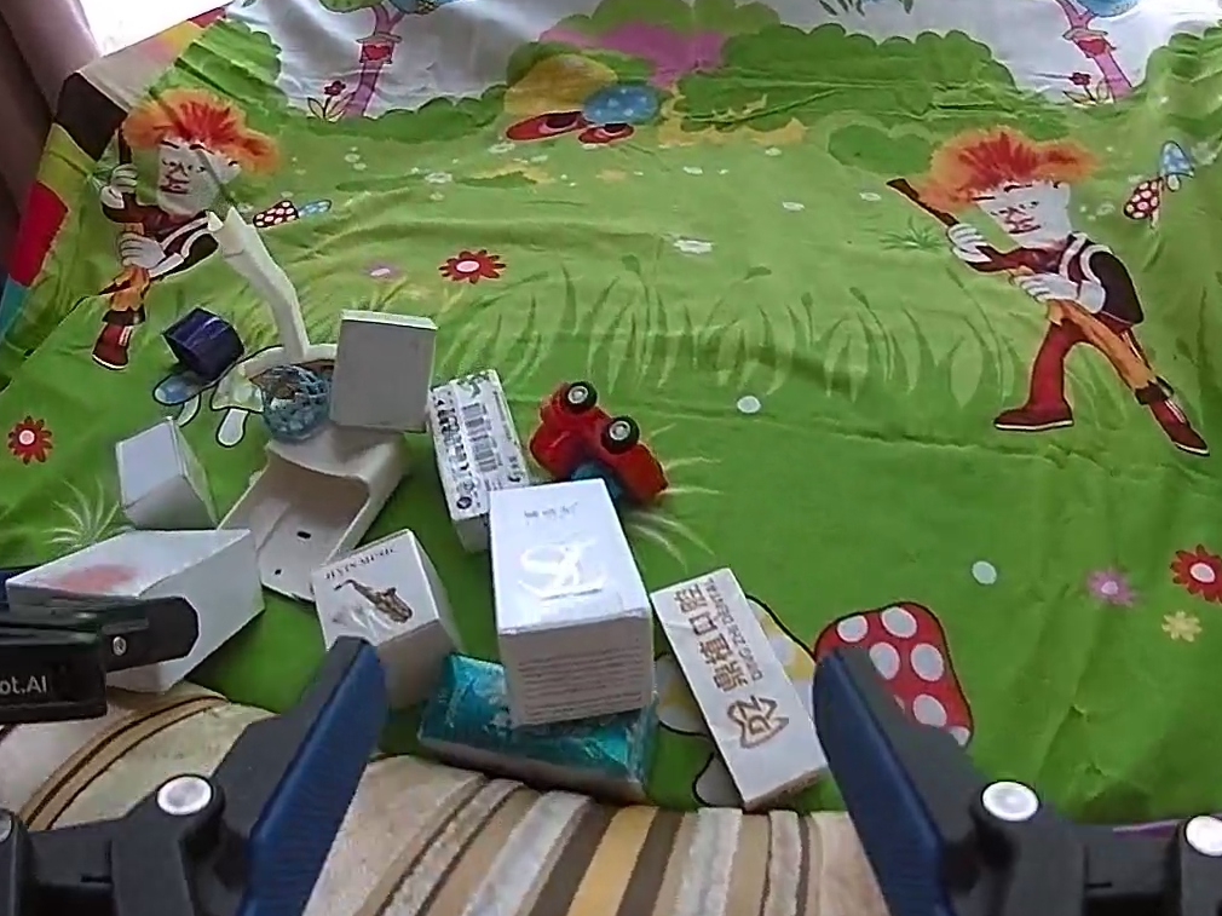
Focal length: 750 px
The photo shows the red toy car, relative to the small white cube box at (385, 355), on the right.
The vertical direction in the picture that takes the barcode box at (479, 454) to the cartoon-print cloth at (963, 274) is up.
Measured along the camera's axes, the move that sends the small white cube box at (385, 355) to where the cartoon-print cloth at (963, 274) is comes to 11.2 in to the right, 2.3 in up and 3.0 in forward.
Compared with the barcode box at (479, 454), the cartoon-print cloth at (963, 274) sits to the right in the photo.
